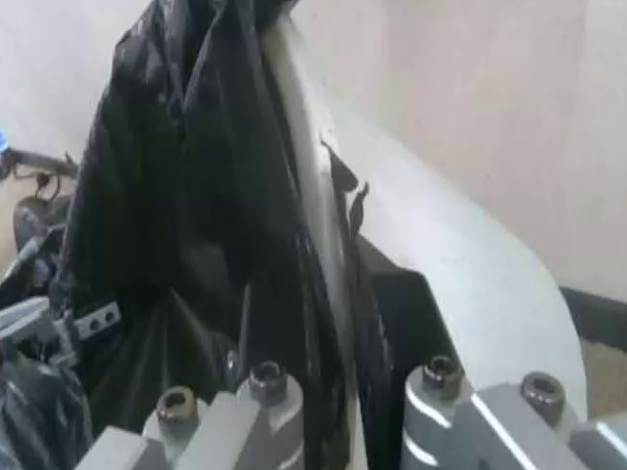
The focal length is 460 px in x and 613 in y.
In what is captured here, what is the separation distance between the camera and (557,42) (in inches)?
17.37

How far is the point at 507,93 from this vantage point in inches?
19.53

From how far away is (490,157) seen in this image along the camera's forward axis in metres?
0.546

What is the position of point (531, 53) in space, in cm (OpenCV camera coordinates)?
(20.8, -13.0, 46.0)

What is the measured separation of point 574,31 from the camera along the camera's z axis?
16.82 inches

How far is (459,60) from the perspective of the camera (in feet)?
1.651

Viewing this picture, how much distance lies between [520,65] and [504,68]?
1.6cm

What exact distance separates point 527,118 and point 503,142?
1.41 inches

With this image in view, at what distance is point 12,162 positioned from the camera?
1681 mm

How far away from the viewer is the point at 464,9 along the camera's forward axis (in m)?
0.472

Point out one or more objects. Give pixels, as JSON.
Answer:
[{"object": "bin", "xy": [440, 251]}, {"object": "black film", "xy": [191, 194]}]

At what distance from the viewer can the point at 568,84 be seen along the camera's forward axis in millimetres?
453

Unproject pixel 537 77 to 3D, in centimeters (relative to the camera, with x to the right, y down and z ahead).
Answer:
(21.7, -11.5, 46.8)
